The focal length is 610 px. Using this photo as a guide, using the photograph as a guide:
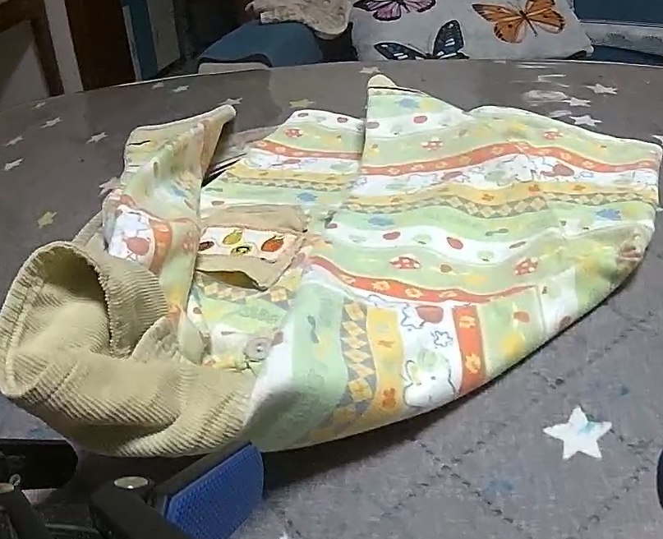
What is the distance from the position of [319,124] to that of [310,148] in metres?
0.029

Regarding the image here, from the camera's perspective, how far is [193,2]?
356.5 centimetres

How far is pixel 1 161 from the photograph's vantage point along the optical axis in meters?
0.601

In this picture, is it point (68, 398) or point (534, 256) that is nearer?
point (68, 398)

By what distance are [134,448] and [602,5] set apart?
76.03 inches

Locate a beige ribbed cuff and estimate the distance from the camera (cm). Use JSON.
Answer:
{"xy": [80, 353], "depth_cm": 17.1}

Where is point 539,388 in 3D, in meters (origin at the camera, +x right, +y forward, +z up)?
(0.083, 0.235, -0.048)

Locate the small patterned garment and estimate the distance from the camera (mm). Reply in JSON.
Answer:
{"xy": [425, 240], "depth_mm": 306}

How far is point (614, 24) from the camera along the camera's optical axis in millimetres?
1651

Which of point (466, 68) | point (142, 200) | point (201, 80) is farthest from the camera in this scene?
point (201, 80)

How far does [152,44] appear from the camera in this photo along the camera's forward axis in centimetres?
321.9

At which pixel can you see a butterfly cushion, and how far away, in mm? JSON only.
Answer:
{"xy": [472, 4], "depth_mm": 1499}

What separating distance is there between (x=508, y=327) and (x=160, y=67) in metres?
3.481

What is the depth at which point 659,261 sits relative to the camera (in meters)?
0.291

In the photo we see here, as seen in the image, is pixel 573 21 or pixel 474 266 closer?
pixel 474 266

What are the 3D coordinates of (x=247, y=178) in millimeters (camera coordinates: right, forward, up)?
(-63, 445, 66)

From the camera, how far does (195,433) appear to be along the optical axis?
0.181 meters

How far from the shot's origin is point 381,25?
154.1 centimetres

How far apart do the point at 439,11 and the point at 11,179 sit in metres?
1.279

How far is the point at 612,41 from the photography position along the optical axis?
1.654 meters
